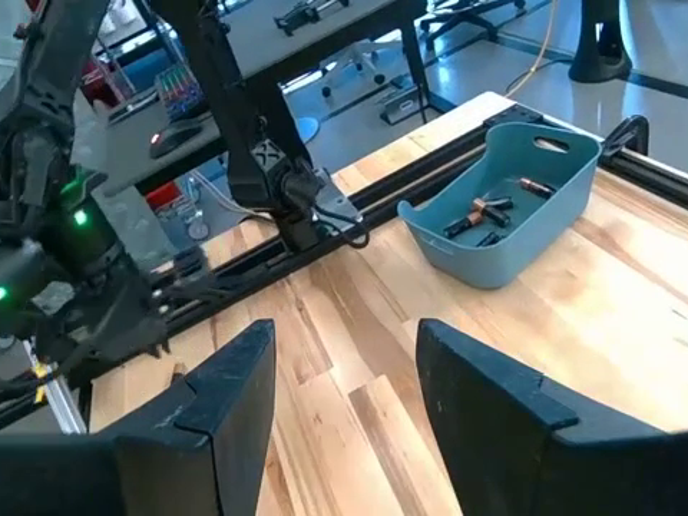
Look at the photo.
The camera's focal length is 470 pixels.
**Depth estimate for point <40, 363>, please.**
1.4 ft or so.

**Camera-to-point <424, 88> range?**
8.6 ft, roughly.

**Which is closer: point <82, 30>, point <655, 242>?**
That's point <82, 30>.

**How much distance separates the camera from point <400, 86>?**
Maybe 9.2 ft.

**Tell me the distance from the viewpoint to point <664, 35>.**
7.6 ft.

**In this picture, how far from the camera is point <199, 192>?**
Approximately 8.1 ft.

